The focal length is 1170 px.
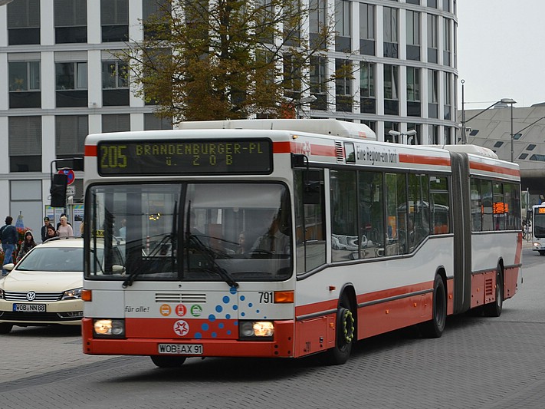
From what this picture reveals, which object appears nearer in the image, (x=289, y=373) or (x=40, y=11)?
(x=289, y=373)

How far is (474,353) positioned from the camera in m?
15.0

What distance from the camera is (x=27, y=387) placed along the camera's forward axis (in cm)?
1226

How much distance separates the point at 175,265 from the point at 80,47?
47.9 metres

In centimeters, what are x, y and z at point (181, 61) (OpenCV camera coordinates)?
(-209, -328, 2678)

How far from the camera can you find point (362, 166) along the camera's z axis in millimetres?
14504

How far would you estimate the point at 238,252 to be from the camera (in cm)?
1205

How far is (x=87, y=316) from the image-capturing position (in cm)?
1240

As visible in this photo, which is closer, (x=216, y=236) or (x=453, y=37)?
(x=216, y=236)

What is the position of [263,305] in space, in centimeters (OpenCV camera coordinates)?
(-9, 102, 1195)

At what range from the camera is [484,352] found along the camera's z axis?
15.0m

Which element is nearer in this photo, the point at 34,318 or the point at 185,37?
the point at 34,318

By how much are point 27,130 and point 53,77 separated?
118 inches

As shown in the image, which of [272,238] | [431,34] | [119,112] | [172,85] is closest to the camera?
[272,238]

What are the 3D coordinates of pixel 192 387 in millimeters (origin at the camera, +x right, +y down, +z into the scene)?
(-816, 1850, 11859)

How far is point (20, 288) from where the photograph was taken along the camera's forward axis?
18.4m

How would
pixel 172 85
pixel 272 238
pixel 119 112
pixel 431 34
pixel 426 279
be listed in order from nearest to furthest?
pixel 272 238, pixel 426 279, pixel 172 85, pixel 119 112, pixel 431 34

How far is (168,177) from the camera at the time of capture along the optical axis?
485 inches

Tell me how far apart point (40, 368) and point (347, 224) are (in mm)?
4116

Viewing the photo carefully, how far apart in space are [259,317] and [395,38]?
59.3 m

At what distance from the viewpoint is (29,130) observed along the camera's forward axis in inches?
2313

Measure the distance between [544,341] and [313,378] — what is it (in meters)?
5.37

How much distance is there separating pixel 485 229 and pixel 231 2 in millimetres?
9170
